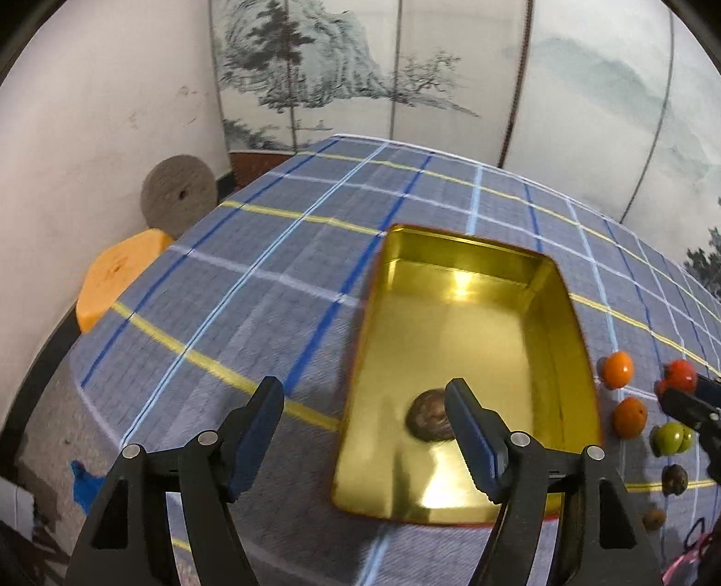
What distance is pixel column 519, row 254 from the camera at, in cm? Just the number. 24.9
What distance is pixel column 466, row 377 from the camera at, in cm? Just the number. 20.8
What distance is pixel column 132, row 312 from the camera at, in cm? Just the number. 24.1
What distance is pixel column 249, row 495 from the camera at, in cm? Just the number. 14.1
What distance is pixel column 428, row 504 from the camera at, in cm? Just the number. 14.4
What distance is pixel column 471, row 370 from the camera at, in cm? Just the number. 21.3
